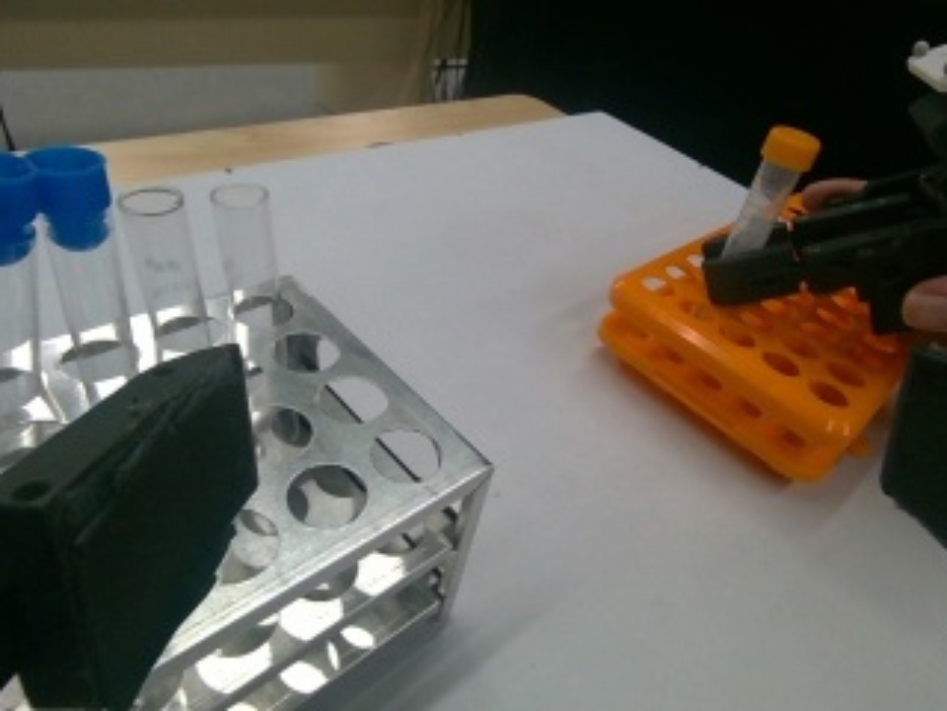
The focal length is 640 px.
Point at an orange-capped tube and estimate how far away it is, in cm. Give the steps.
Position in the image: (788, 149)
Opposite edges: (751, 248), (797, 132)
Apparent size = sqrt((797 - 751)^2 + (248 - 132)^2) = 125 px
True size ≈ 5.2 cm
Depth = focal length * true size / apparent size = 640 * 5.2 / 125 = 26.6 cm
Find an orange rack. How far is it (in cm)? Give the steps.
Position in the image: (779, 368)
Opposite edges: (649, 264), (868, 421)
Apparent size = sqrt((868 - 649)^2 + (421 - 264)^2) = 269 px
True size ≈ 12.2 cm
Depth = focal length * true size / apparent size = 640 * 12.2 / 269 = 29.0 cm
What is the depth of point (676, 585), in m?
0.241
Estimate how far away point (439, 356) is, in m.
0.314
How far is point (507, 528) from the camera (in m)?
0.246
